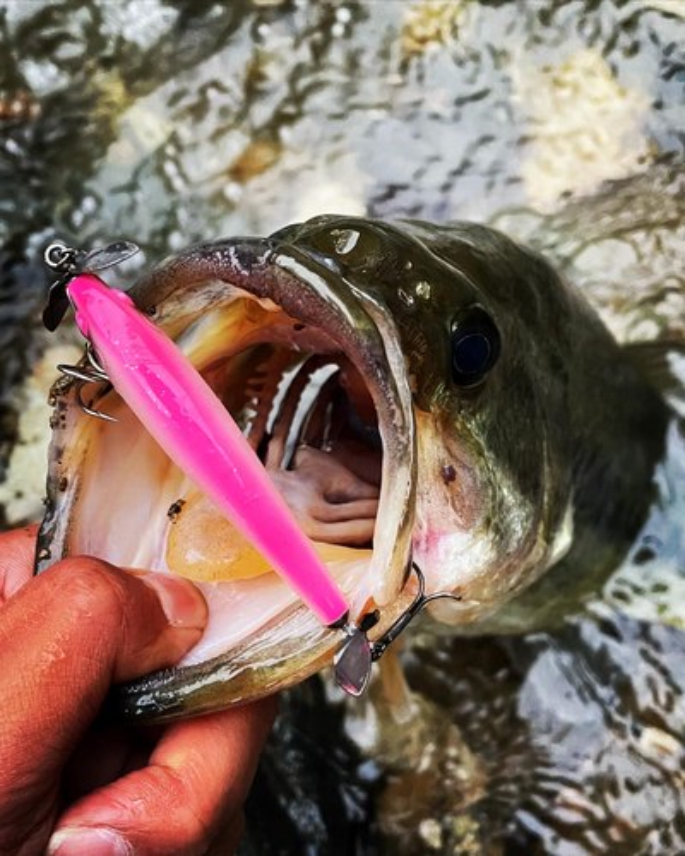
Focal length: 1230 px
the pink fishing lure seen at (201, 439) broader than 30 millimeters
no
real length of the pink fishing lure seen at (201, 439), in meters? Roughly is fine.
0.09 meters
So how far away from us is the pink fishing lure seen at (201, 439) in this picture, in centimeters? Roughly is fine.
24 centimeters
